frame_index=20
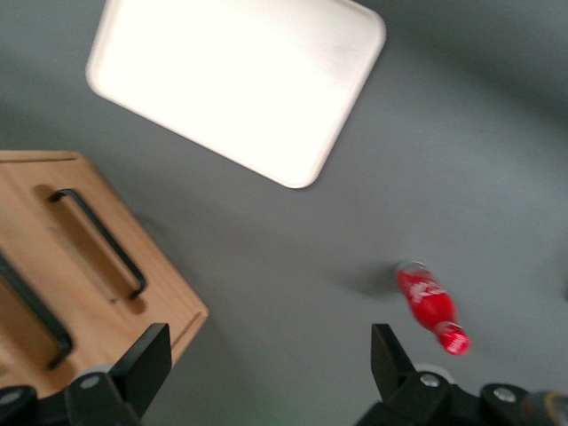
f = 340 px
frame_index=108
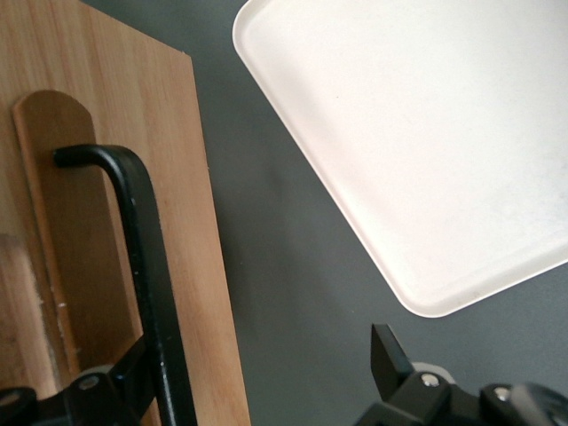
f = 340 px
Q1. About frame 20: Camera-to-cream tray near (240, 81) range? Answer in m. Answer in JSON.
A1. {"result_m": 0.508}

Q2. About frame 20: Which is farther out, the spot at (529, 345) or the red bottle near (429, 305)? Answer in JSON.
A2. {"result": "spot at (529, 345)"}

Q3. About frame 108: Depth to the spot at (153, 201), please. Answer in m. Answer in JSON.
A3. {"result_m": 0.130}

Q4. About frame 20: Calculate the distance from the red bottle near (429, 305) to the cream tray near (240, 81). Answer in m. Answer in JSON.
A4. {"result_m": 0.405}

